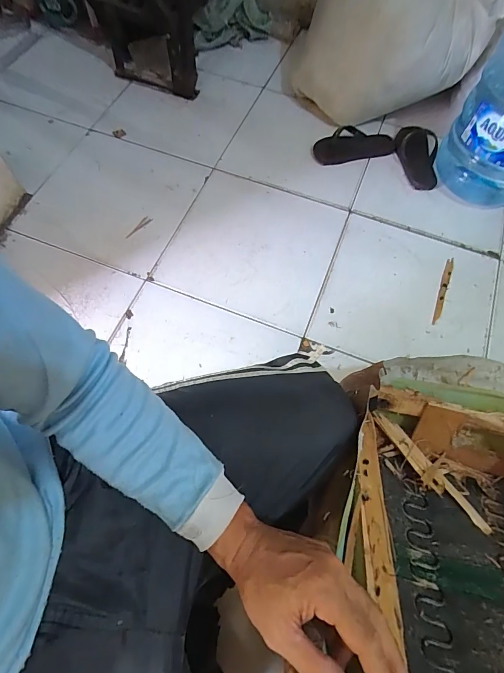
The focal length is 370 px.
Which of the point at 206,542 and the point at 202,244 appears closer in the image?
the point at 206,542

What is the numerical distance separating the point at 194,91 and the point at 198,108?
0.100 m

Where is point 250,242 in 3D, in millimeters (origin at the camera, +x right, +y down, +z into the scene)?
(-4, -231, 909)

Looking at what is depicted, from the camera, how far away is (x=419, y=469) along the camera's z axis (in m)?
0.620

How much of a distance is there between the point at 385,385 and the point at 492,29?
3.051 feet

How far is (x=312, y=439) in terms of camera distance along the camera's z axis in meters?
0.459

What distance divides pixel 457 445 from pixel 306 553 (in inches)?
17.87

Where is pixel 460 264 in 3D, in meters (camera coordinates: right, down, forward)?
(0.518, -0.180, 0.914)

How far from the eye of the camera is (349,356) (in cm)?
81.1

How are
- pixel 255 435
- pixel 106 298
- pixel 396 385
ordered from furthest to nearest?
pixel 106 298, pixel 396 385, pixel 255 435

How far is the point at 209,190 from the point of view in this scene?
967mm

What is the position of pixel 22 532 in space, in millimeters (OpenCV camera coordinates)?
(-195, 165, 312)

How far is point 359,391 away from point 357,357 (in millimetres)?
285

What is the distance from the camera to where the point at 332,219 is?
3.117 ft

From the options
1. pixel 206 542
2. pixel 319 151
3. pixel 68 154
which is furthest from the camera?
pixel 319 151

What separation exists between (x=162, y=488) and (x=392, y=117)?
1.242 m

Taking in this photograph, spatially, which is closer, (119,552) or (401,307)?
(119,552)

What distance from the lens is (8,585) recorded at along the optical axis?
0.934 feet

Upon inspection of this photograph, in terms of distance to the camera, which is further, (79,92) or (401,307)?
(79,92)

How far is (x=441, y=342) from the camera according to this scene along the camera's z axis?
2.706ft

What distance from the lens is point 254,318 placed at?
84.3 centimetres

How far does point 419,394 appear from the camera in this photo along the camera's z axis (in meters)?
0.624

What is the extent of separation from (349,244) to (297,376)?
0.557 m
